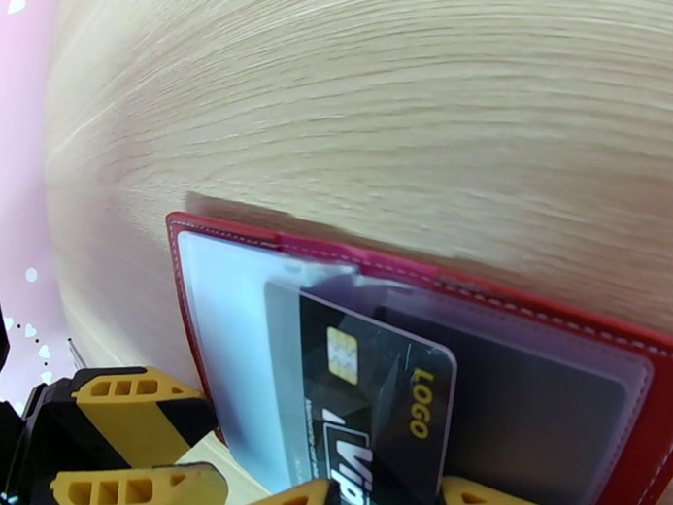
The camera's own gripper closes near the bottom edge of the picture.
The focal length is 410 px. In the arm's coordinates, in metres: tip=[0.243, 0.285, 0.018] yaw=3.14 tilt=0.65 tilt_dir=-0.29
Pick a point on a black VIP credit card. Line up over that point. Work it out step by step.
Black VIP credit card: pixel (376, 413)
Spot straight below the gripper: (391, 495)
Offset right in the picture ≈ -0.004 m
Offset up in the picture ≈ 0.023 m
Picture right, in the arm's axes = (cos(yaw), sin(yaw)) = (cos(3.14), sin(3.14)) = (-1.000, 0.002)
Picture up, in the arm's axes = (-sin(yaw), cos(yaw)) = (-0.002, -1.000)
Move = offset right × picture right + offset up × picture up = -0.004 × (-1.000, 0.002) + 0.023 × (-0.002, -1.000) = (0.004, -0.023) m
New position = tip + move = (0.243, 0.285) + (0.004, -0.023) = (0.247, 0.262) m
Length of the move = √(0.004² + (-0.023)²) = 0.023 m
Lined up before moving (within 0.02 m)? 0.023 ≥ 0.02, so no
